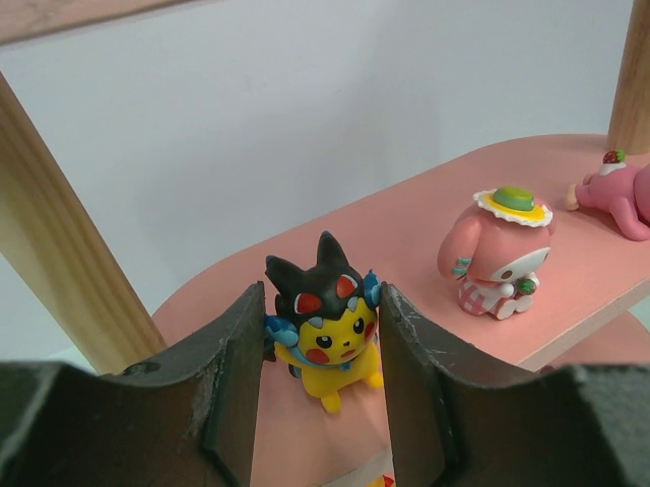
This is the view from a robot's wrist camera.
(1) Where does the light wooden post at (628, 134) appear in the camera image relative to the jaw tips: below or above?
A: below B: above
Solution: B
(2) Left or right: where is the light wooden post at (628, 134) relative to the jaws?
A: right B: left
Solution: A
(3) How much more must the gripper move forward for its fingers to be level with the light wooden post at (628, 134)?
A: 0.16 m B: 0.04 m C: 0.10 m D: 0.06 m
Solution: A
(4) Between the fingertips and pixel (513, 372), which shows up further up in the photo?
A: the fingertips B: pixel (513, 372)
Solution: A
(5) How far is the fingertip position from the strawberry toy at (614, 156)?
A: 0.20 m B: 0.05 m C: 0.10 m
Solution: A
